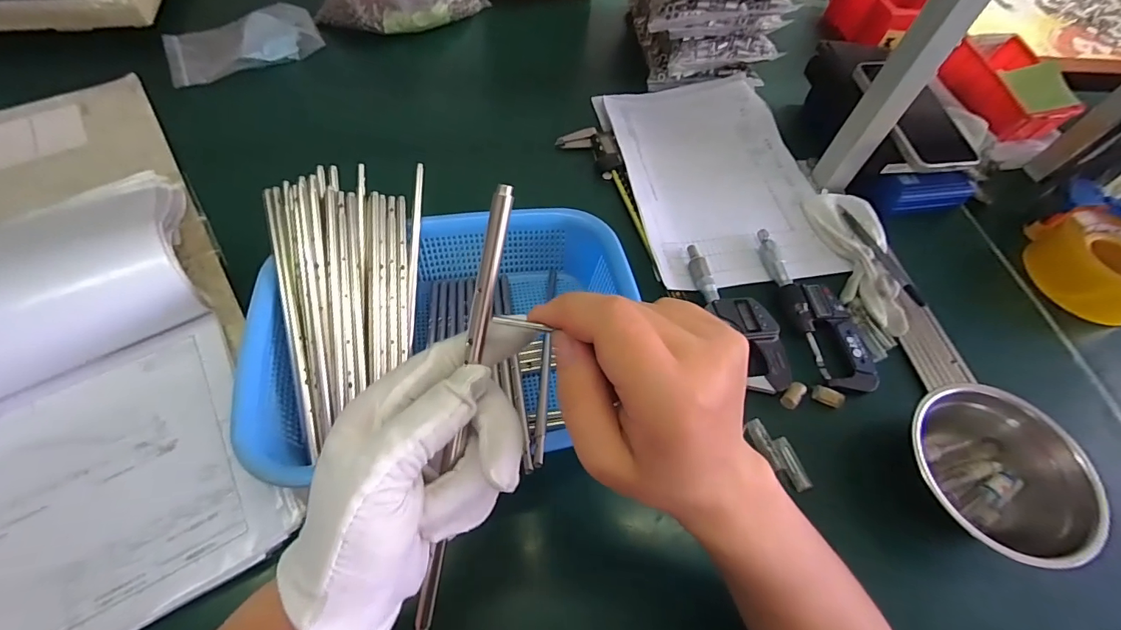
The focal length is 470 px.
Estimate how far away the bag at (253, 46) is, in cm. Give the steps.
Edge pixels: (167, 63), (315, 25)
Physical size ≈ 20.2 cm
Apparent size = √((315 − 167)² + (63 − 25)²) = 153 px
Depth = focal length × physical size / apparent size = 470 × 20.2 / 153 = 62.1 cm
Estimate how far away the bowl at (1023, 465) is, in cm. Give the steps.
Edge pixels: (928, 393), (1095, 558)
Physical size ≈ 18.5 cm
Apparent size = √((1095 − 928)² + (558 − 393)²) = 235 px
Depth = focal length × physical size / apparent size = 470 × 18.5 / 235 = 37.0 cm
